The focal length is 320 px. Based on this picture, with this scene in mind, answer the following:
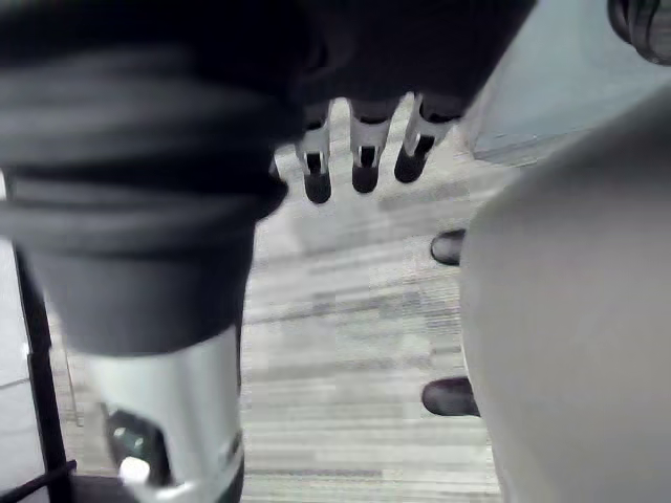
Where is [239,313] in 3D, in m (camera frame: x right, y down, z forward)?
(-0.022, 0.013, 0.080)

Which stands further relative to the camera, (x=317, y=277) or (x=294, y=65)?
(x=317, y=277)

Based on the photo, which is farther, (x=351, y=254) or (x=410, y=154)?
(x=351, y=254)

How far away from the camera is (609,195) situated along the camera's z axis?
0.12 m

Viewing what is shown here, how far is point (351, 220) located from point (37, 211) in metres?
0.63

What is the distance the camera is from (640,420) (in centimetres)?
9.9

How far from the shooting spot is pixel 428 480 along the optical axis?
61.3 centimetres

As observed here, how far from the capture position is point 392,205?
645 millimetres

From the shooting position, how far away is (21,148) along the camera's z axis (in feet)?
0.15

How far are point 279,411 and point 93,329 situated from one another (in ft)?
2.37

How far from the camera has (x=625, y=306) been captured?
10.5 centimetres

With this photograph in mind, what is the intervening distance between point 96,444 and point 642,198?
44.29 inches

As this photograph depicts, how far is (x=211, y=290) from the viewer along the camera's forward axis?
6.2 centimetres

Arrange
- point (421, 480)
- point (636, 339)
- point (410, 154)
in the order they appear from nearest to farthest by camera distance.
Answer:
point (636, 339) < point (410, 154) < point (421, 480)

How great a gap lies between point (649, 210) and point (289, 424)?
73.1 centimetres

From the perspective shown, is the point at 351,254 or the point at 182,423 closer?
the point at 182,423

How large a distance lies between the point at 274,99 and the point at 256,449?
0.83 meters

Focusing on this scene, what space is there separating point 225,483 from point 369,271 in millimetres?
577

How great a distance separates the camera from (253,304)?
2.414ft

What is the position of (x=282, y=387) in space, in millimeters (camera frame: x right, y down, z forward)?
(-97, 279, 709)

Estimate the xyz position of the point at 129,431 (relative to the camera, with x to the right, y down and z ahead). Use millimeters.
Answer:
(-48, 41, 77)

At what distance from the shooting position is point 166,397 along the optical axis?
6.9 centimetres

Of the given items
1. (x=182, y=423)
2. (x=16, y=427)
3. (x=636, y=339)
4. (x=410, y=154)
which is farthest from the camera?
(x=16, y=427)
